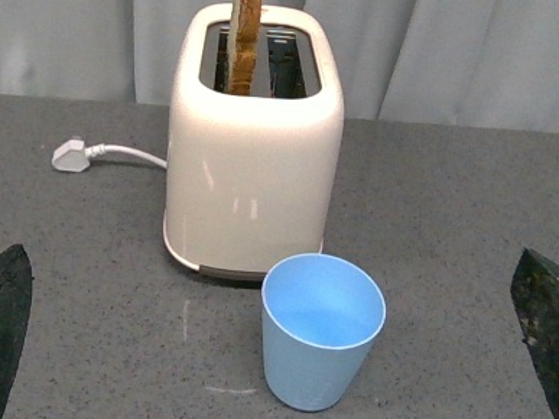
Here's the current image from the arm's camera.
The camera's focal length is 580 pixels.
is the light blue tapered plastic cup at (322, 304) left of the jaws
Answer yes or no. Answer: No.
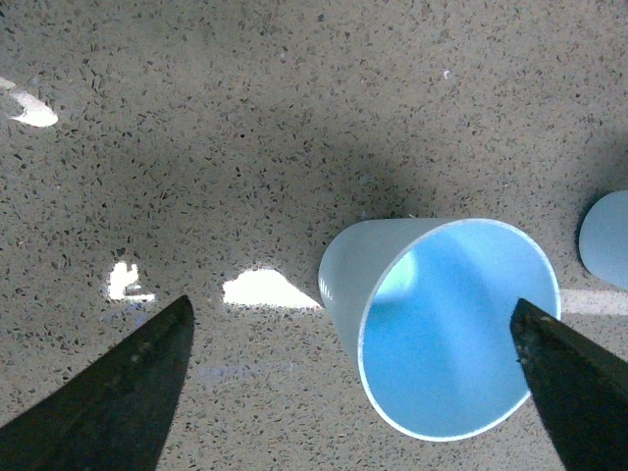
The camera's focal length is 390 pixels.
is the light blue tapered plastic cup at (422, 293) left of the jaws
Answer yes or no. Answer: No.
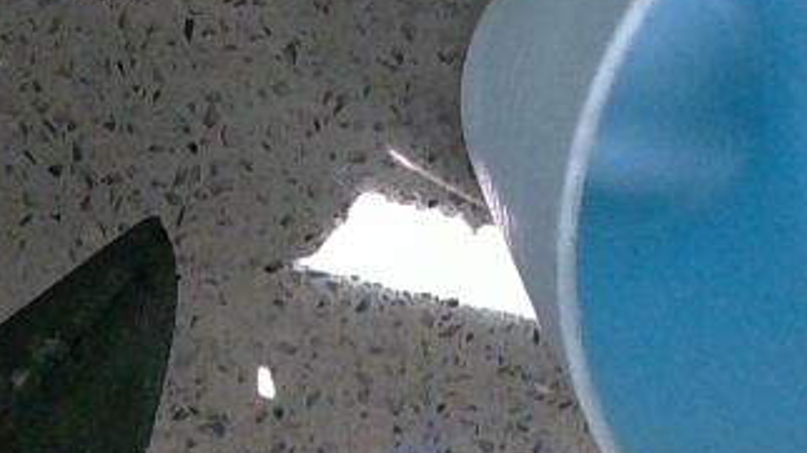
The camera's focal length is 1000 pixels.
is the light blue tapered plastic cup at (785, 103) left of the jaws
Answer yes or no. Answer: No.
